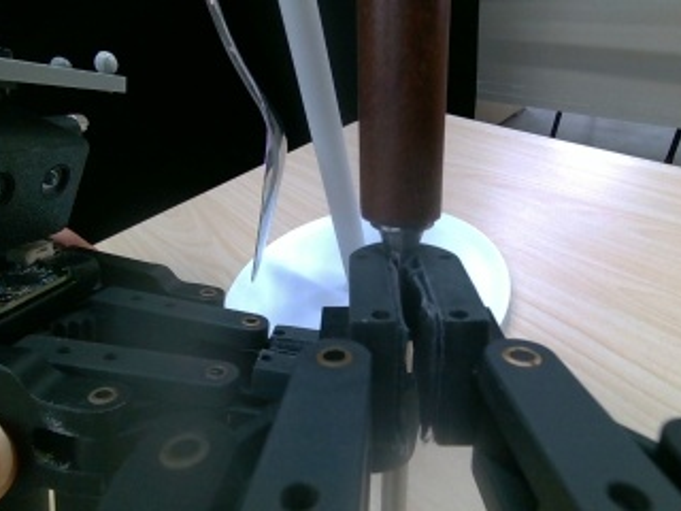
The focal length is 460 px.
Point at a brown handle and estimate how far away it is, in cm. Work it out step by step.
Location: (401, 30)
Endpoints: (360, 114), (443, 114)
Size in the image = 443 - 360 = 83 px
Physical size ~ 1.7 cm
Depth = focal length * physical size / size in the image = 460 * 1.7 / 83 = 9.4 cm
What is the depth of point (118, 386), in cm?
9.5
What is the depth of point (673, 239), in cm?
33.4
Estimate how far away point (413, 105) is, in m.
0.091
